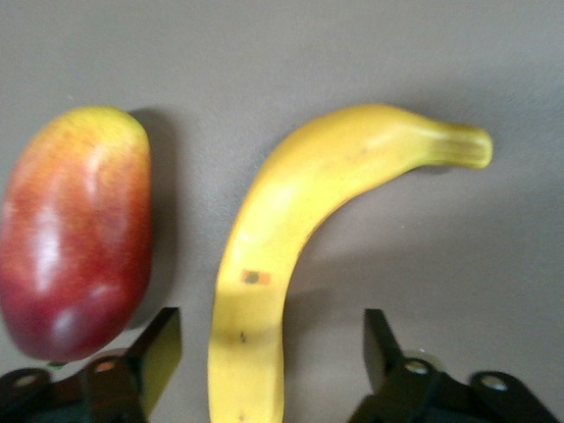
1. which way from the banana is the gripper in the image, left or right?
left
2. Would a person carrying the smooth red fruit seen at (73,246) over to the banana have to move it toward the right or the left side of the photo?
right
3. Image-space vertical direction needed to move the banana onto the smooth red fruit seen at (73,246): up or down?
down
